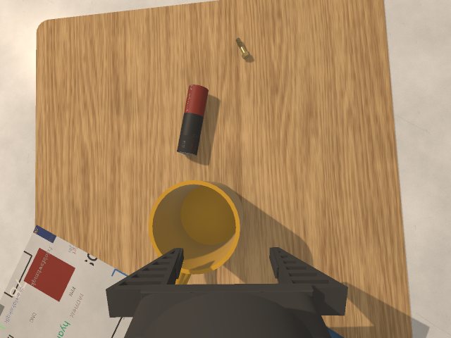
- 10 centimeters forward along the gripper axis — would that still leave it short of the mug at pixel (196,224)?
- No.
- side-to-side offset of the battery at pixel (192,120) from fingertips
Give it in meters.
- For the battery at pixel (192,120): 0.034 meters left.
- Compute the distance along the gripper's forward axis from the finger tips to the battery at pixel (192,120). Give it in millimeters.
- 99 millimeters ahead.
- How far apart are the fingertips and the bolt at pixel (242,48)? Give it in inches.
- 8.2 inches, roughly.
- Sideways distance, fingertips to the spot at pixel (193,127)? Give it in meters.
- Maybe 0.033 meters left.
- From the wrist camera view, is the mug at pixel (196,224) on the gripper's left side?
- Yes.
